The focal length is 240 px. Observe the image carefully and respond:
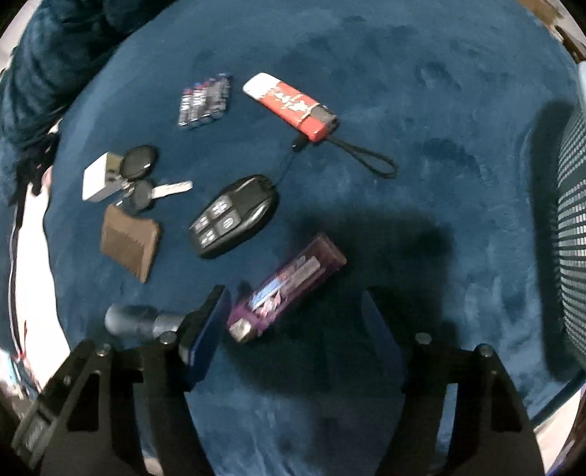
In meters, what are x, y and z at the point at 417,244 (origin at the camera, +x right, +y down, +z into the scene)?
(0.066, 0.004, 0.113)

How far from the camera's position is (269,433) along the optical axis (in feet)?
0.397

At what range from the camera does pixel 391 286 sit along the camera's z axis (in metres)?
0.114

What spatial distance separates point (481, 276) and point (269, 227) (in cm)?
12.9

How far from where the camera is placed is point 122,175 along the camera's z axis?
179 millimetres

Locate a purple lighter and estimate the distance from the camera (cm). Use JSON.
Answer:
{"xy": [288, 285], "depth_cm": 12.0}

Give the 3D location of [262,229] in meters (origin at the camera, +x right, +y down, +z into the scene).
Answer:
(-0.018, -0.005, 0.139)

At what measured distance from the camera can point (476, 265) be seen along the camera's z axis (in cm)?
10.1

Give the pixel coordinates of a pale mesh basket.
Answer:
(579, 220)

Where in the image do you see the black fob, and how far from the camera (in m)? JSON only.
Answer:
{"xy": [235, 216], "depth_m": 0.134}

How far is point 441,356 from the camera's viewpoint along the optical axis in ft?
0.202

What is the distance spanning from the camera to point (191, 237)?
14.3cm

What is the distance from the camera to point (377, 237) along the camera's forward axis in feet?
0.393

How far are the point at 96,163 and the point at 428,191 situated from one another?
0.953 ft

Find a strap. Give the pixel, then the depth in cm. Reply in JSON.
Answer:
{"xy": [355, 149], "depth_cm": 12.8}

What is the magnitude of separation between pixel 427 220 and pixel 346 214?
0.150 ft

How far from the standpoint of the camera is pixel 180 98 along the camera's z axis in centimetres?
18.2

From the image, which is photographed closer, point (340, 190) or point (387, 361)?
point (387, 361)

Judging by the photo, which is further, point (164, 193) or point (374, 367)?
point (164, 193)

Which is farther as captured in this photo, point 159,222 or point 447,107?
point 159,222

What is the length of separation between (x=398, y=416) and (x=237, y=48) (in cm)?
32.6
